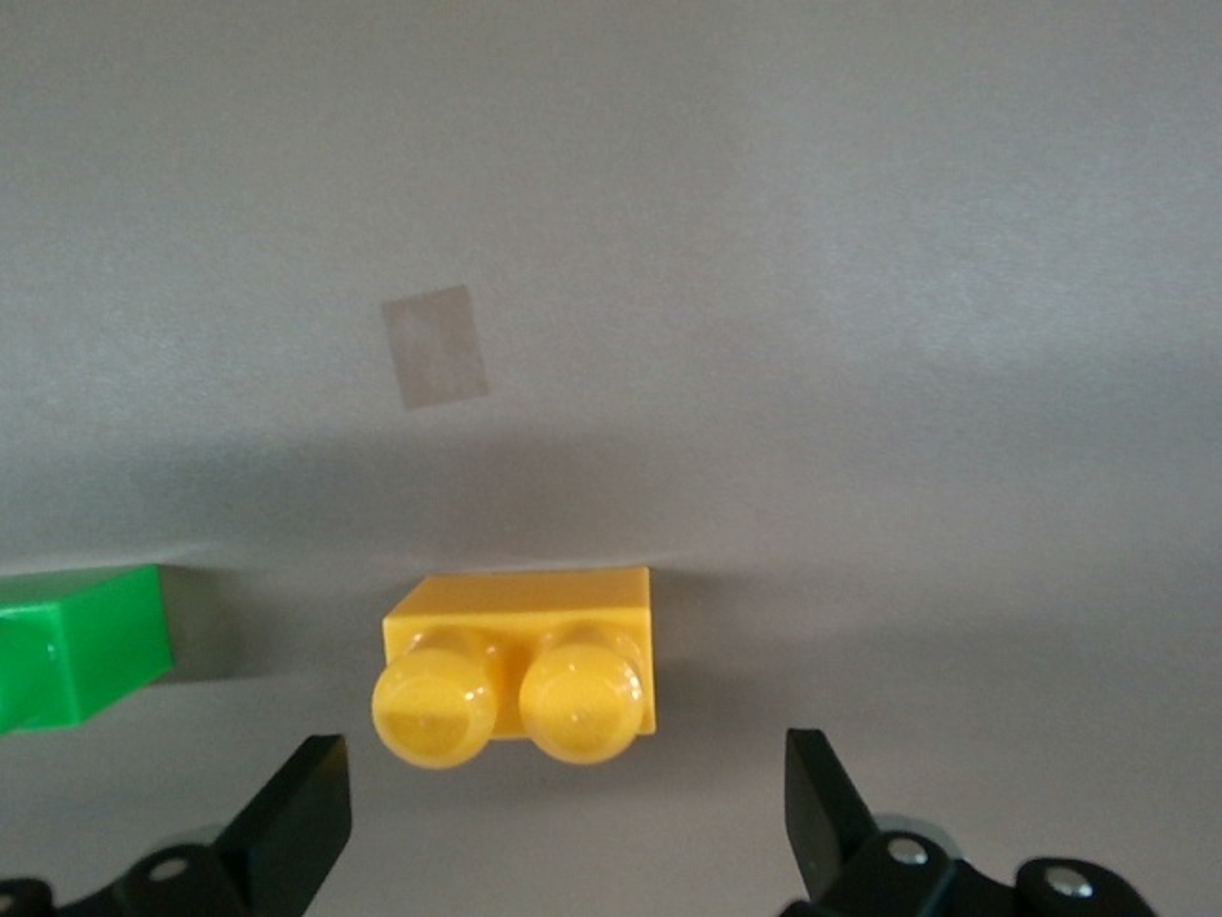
is the yellow block at 541,658 less than 40 millimetres across
Reply YES or NO. Answer: NO
i want the yellow block at 541,658 where the green brick at 83,631 is. how far left/right, up/down and forward/back in camera terms? Answer: left: 113 millimetres, up: 1 millimetre, forward: 20 millimetres
